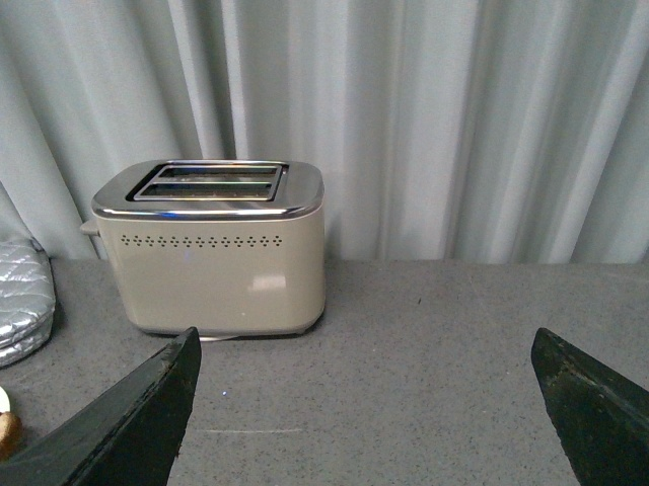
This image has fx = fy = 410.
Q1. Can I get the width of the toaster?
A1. Roughly 24 cm.

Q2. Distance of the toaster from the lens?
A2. Roughly 42 cm from the viewpoint.

